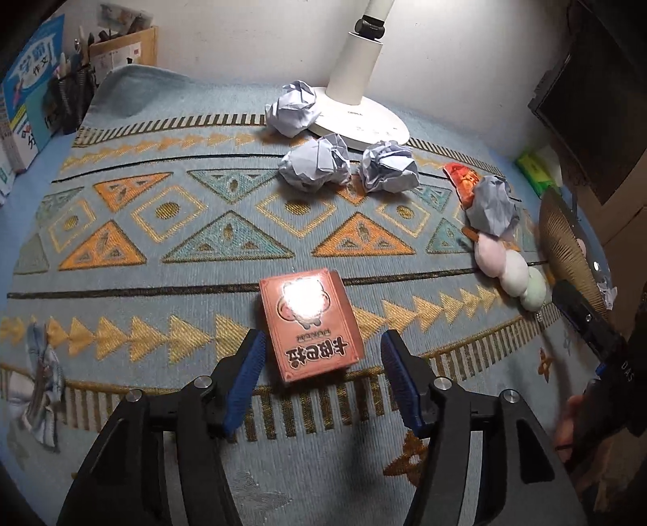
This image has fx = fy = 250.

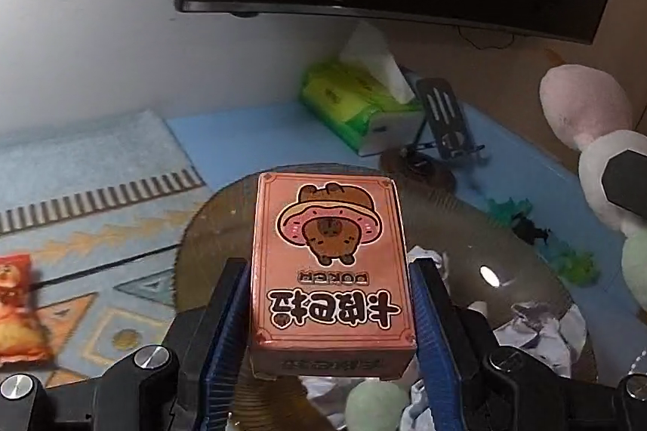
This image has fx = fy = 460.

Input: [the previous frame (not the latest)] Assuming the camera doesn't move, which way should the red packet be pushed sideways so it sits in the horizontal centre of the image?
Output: left
